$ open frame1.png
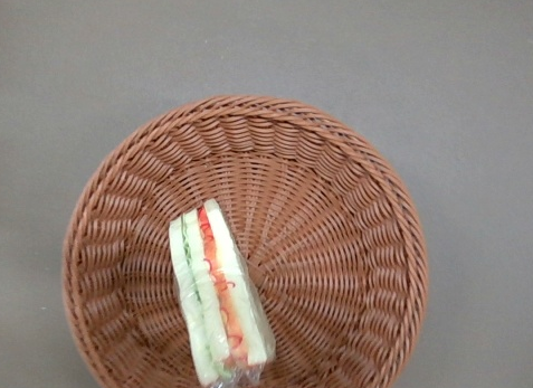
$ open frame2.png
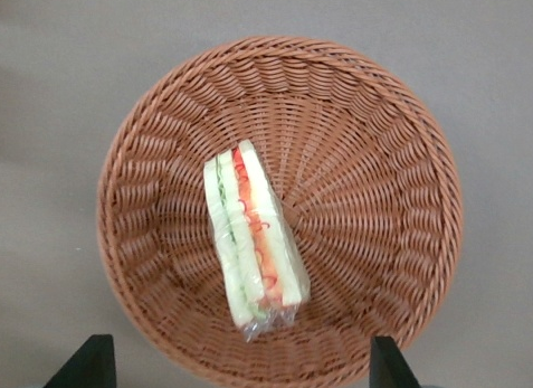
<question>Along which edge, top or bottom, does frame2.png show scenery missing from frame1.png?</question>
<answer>Bottom</answer>
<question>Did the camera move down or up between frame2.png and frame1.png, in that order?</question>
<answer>Up</answer>
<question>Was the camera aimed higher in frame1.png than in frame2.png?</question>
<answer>Yes</answer>
